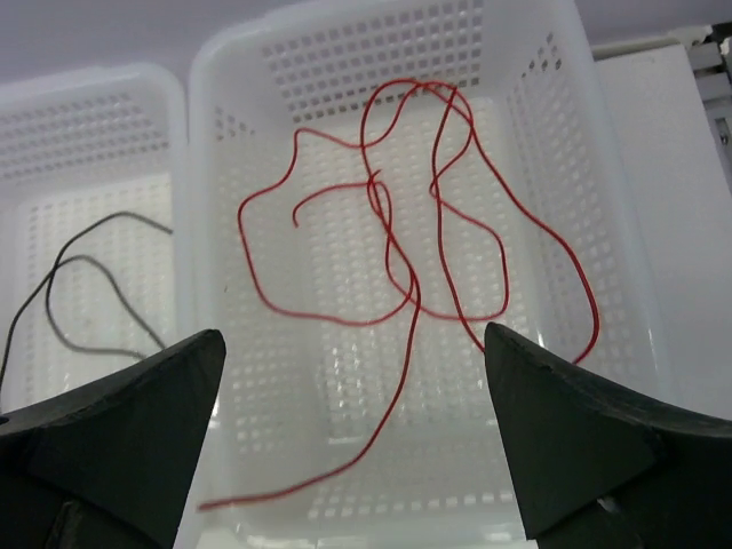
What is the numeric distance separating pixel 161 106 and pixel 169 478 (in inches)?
12.37

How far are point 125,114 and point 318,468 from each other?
31.7 cm

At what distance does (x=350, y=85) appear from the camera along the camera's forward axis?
1.205 ft

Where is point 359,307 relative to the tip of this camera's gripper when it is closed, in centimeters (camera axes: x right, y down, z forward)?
(-0.2, 0.5, 22.1)

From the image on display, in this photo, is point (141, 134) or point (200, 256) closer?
point (200, 256)

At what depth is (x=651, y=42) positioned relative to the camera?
385 millimetres

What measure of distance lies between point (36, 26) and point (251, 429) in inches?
11.93

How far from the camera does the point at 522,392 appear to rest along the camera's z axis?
113 mm

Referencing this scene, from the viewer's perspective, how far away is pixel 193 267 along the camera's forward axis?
0.965 feet

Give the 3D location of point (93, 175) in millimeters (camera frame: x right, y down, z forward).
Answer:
(-257, -96, 418)

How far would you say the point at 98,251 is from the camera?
16.38 inches

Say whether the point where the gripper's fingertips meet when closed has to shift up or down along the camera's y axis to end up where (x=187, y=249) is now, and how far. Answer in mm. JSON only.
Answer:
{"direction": "up", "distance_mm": 38}

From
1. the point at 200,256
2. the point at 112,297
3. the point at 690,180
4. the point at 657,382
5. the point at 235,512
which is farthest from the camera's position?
the point at 112,297

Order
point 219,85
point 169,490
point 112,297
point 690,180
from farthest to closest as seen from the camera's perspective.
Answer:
point 112,297 > point 690,180 > point 219,85 > point 169,490

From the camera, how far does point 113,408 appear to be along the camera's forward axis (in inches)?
3.35

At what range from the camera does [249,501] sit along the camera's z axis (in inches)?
10.46

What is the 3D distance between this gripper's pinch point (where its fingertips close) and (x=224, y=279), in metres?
0.177

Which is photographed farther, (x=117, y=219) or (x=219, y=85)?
(x=117, y=219)

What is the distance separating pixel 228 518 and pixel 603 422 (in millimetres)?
252

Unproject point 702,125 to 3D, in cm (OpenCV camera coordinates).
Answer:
(27.1, -12.4, 36.1)

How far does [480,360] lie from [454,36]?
0.247 m

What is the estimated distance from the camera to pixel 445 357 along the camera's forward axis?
13.96 inches

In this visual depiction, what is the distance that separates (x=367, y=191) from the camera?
0.383 meters

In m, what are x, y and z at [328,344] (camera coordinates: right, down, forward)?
(-0.032, 0.054, 0.368)

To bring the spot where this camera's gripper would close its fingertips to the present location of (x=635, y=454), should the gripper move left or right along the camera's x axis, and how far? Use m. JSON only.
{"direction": "right", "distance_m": 0.044}

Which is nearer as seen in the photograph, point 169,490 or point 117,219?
point 169,490

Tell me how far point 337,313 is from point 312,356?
0.131 ft
